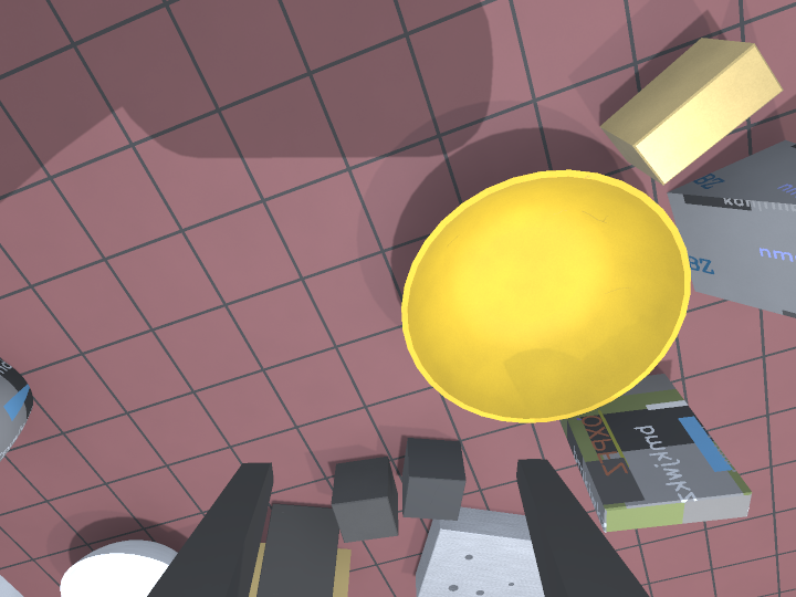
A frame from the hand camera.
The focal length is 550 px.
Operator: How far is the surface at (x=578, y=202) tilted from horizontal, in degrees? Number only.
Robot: 46
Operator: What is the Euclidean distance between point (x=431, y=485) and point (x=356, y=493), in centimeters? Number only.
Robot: 4.9
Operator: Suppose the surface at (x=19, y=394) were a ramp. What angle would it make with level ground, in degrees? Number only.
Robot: 79
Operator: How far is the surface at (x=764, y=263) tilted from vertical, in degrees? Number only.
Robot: 26
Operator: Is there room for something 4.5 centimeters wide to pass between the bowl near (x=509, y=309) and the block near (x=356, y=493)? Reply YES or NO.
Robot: YES.
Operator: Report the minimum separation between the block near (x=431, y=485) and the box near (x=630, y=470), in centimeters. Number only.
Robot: 6.6
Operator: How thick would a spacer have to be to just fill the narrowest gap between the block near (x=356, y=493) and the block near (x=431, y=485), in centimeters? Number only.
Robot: 0.6
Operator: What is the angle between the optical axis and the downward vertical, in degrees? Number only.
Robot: 28
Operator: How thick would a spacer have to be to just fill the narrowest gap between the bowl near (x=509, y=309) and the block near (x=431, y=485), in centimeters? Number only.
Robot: 5.7
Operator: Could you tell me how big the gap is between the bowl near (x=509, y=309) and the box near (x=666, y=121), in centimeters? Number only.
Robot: 0.7
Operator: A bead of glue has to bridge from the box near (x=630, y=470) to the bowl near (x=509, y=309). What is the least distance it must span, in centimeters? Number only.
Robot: 1.2
